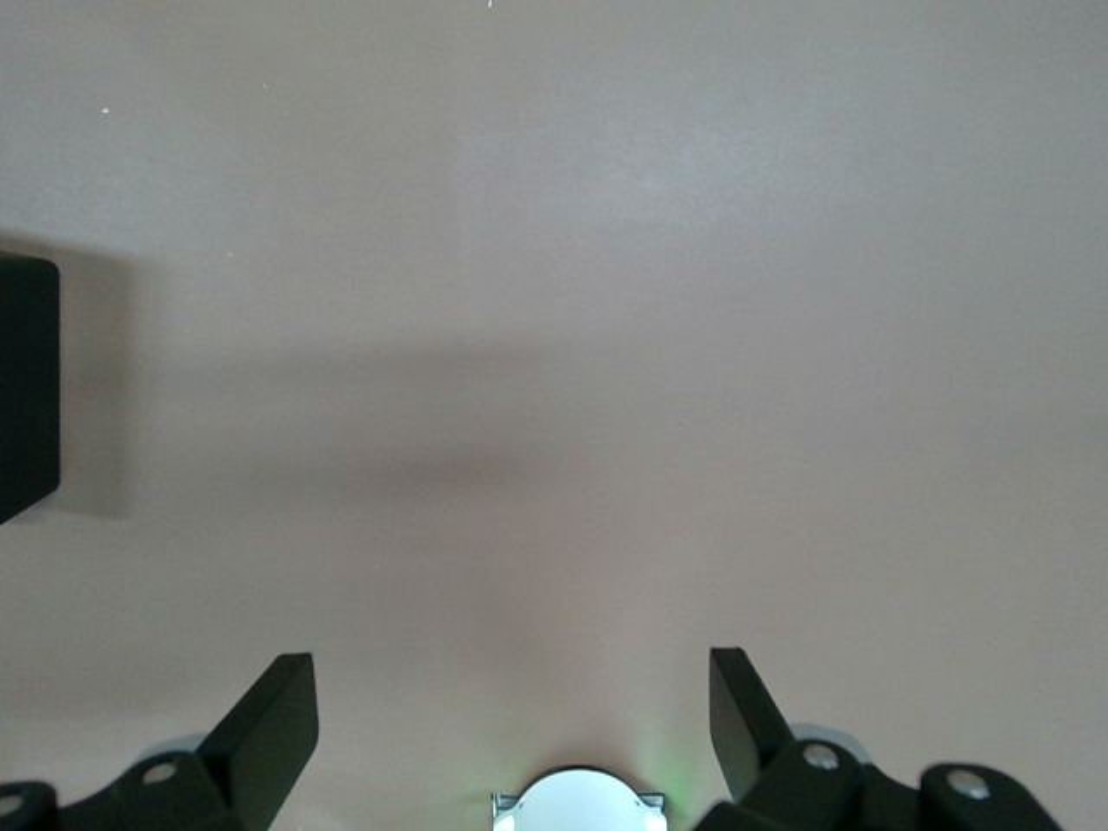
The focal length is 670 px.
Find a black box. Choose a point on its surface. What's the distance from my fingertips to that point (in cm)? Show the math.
Where the fingertips would meet: at (514, 662), depth ≈ 16.4 cm
Black box: at (28, 281), depth ≈ 55.6 cm
Ahead = object depth − fingertip depth = 55.6 − 16.4 = 39.2 cm
Right of the fingertips ≈ -43.4 cm
Down from the fingertips ≈ -17.5 cm
Distance = √(ahead² + right² + down²) = √(39.2² + (-43.4)² + (-17.5)²) = 61.0 cm
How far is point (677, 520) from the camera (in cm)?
64.8
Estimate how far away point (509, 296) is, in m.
0.597
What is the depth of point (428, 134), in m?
0.565
